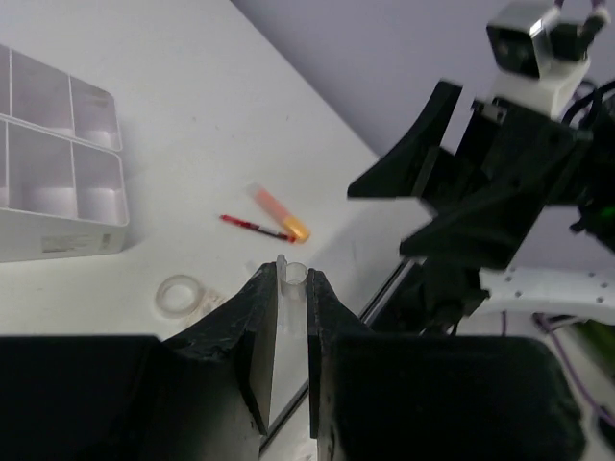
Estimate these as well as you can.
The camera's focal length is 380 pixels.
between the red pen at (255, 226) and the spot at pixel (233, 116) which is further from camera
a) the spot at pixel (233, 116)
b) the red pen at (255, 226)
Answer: a
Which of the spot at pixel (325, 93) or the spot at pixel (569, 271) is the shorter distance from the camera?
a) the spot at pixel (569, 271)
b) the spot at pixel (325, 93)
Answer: a
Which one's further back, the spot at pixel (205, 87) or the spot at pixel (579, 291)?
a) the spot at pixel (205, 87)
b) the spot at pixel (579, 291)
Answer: a
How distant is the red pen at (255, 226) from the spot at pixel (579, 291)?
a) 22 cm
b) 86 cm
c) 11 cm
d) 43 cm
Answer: d
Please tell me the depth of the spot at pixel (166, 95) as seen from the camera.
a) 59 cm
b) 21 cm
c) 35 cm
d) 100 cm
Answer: a
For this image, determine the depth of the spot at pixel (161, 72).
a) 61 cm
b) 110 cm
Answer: a
